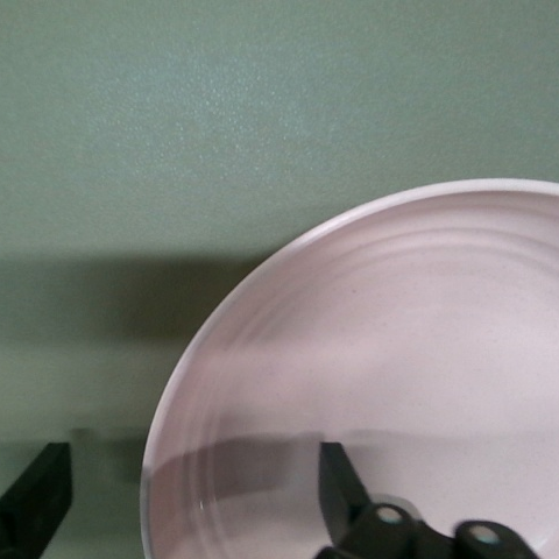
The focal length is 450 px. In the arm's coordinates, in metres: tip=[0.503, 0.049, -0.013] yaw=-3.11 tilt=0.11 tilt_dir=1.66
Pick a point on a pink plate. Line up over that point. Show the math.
Pink plate: pixel (415, 334)
Going straight down, the gripper lands at: (195, 455)
Error right in the image ≈ 0.075 m
Error up in the image ≈ 0.046 m
Image right, in the arm's axes = (cos(yaw), sin(yaw)) = (cos(-3.11), sin(-3.11)) = (-1.000, -0.032)
Image up, in the arm's axes = (-sin(yaw), cos(yaw)) = (0.032, -1.000)
Move = error right * image right + error up * image up = 0.075 * (-1.000, -0.032) + 0.046 * (0.032, -1.000) = (-0.074, -0.048) m
New position = tip + move = (0.503, 0.049) + (-0.074, -0.048) = (0.429, 0.001) m
Length of the move = sqrt((-0.074)^2 + (-0.048)^2) = 0.088 m
Lined up before the move (within 0.02 m)? 0.088 >= 0.02, so no
